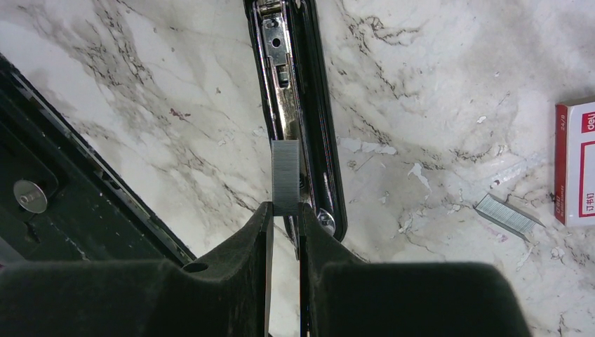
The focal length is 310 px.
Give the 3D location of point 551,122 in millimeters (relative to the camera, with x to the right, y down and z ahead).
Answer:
(133, -25, 159)

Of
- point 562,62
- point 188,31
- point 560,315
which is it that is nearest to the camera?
point 562,62

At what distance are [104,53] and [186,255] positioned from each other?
6.22 inches

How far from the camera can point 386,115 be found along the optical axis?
6.85 inches

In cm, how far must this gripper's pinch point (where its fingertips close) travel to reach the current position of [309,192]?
2.3

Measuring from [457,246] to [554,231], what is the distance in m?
0.054

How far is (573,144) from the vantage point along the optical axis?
151 mm

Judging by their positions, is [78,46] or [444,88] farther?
[78,46]

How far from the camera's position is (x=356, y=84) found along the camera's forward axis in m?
0.171

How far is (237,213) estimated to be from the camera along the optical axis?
220 millimetres

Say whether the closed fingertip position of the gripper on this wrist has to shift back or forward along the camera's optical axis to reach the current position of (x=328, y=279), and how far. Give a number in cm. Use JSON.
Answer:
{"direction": "back", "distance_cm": 11.6}

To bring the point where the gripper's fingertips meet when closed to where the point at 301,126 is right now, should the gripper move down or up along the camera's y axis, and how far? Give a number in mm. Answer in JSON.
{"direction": "up", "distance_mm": 42}

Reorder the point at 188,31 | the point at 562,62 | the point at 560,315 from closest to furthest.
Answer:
the point at 562,62 → the point at 188,31 → the point at 560,315

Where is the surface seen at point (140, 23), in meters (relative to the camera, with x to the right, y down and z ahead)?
(-0.096, -0.089, 0.182)

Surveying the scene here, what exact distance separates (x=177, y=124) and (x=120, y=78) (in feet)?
0.155

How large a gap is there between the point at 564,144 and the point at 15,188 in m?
0.378

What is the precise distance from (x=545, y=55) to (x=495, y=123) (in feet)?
0.125

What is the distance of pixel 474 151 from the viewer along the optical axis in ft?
0.564

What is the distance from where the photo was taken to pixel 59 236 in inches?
10.22

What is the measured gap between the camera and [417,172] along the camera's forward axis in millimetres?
183

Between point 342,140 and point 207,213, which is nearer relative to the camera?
point 342,140

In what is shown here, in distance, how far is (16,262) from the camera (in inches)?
11.30

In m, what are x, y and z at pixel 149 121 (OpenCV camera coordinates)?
(-0.101, -0.033, 0.205)

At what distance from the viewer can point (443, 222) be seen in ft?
0.628

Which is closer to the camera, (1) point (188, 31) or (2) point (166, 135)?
(1) point (188, 31)

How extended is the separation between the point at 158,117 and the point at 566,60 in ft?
0.765

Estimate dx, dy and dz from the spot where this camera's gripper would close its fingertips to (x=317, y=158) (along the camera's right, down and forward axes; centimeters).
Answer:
(1.5, -2.5, 2.1)
